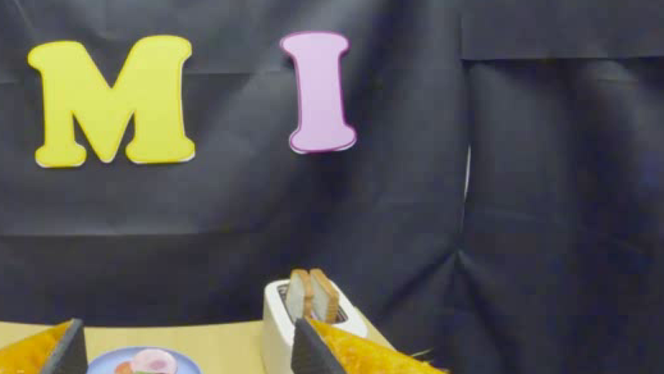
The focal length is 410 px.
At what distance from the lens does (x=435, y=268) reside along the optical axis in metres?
1.12

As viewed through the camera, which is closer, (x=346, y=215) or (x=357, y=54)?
(x=357, y=54)

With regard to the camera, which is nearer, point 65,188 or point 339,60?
point 65,188

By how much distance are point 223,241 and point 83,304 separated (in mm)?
354

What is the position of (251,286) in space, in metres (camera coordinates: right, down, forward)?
(-0.173, 0.263, 0.915)

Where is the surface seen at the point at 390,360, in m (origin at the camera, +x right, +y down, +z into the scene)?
(0.023, 0.062, 0.119)

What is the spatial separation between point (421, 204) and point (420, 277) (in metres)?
0.23

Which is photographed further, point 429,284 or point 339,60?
point 429,284

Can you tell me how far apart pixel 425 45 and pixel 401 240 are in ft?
1.82

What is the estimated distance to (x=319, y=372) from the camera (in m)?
0.12

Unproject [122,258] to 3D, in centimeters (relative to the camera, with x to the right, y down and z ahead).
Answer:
(-42.5, 18.0, 76.9)

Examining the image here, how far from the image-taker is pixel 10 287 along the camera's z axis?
66.8 cm

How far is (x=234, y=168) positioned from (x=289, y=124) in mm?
158

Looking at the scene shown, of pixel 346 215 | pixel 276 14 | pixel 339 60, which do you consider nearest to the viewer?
pixel 276 14

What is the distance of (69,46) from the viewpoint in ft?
2.08

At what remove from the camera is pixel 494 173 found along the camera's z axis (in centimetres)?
99.7

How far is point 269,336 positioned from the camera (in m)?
0.62

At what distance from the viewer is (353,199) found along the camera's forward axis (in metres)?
1.00

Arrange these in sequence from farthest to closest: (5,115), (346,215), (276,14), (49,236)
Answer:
(346,215), (276,14), (49,236), (5,115)

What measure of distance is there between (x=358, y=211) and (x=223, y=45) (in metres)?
0.54

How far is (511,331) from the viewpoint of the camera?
0.95 metres

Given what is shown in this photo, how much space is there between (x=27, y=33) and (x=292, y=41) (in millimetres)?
559

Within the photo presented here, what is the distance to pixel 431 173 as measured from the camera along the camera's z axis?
1.03m
